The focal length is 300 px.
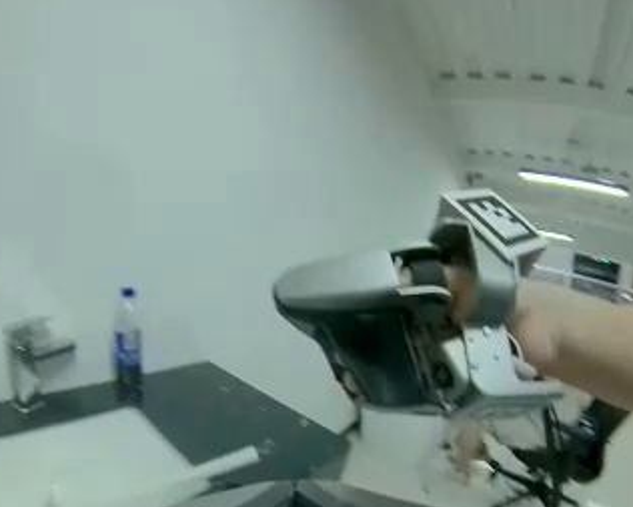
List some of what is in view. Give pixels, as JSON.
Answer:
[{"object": "brush", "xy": [141, 495]}]

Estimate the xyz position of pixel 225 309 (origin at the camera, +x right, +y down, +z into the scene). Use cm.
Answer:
(-31.1, 18.5, 99.1)

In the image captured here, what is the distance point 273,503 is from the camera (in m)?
0.070

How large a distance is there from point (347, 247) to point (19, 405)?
1.502 meters

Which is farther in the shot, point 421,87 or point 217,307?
point 421,87

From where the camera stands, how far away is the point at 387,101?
1.932 meters

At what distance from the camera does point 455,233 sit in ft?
0.550

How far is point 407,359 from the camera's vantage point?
0.149 metres

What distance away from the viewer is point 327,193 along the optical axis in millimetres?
1447

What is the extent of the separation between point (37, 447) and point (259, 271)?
34.11 inches

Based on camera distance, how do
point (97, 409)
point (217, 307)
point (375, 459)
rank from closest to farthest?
point (97, 409) → point (217, 307) → point (375, 459)

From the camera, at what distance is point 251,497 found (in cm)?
7.3

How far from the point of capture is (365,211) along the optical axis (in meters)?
1.785

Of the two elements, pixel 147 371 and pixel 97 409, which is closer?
pixel 97 409

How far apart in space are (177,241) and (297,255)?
57.1 cm

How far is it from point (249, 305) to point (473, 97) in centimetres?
337.7

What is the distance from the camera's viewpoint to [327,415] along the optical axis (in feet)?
5.267

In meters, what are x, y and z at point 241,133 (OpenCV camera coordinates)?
(-0.242, -0.407, 0.999)
